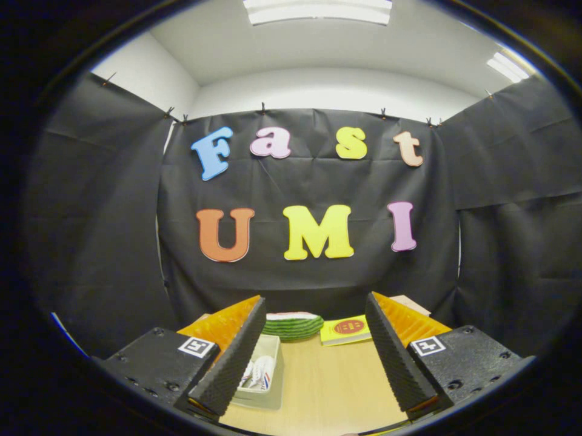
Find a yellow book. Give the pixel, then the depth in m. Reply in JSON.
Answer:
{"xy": [346, 330], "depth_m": 0.650}

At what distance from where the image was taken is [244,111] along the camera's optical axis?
1080 mm

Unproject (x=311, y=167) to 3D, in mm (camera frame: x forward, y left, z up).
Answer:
(1015, -107, 312)

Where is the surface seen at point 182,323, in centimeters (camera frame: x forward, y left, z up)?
(87.2, 69.6, -72.4)

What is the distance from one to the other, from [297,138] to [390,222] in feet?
2.474

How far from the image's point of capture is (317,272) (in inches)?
36.30

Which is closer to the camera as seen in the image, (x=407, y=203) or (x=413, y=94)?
(x=407, y=203)

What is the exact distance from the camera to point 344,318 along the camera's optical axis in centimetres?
87.5

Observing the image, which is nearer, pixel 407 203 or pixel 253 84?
pixel 407 203

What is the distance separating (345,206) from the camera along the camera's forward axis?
3.223ft

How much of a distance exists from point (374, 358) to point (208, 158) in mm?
1376

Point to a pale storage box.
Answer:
(264, 379)

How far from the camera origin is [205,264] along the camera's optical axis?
931 mm

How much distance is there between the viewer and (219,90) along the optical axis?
123.3 centimetres

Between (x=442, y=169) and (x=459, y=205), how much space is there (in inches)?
11.64

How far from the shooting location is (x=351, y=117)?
1.066 meters

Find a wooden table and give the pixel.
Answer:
(328,387)

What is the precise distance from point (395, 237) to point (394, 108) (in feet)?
3.732

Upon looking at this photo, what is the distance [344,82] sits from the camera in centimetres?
117.9

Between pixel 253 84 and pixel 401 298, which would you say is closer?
pixel 401 298
